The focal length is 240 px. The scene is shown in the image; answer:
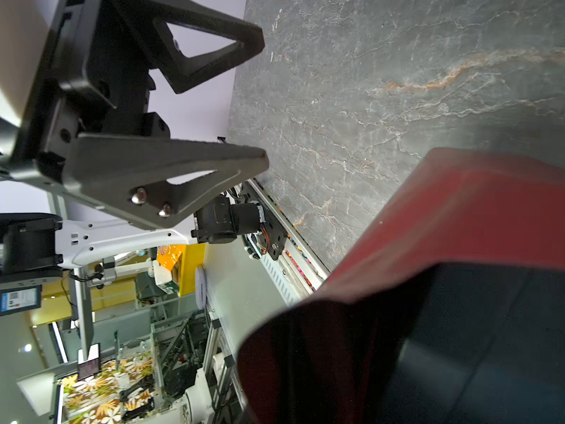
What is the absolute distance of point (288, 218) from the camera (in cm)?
44.9

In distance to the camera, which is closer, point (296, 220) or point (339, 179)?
point (339, 179)

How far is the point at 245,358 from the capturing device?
0.224 feet

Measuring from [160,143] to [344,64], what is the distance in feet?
0.975

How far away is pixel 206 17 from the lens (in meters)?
0.128

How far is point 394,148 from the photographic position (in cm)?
26.6

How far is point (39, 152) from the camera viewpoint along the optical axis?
10.2cm

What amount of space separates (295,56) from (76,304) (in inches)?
36.51

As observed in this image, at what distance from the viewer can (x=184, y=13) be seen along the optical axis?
0.127m

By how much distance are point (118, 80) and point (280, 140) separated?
339mm

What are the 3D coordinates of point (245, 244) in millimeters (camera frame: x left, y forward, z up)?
(89, 592, -74)

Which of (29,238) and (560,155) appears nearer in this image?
(560,155)

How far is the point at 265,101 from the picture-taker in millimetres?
484

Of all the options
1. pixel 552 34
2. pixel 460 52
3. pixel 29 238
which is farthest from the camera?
pixel 29 238

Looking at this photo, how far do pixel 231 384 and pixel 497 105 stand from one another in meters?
0.893

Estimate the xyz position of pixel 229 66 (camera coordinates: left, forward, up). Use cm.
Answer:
(3.6, 15.9, 9.2)

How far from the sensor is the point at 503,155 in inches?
7.50
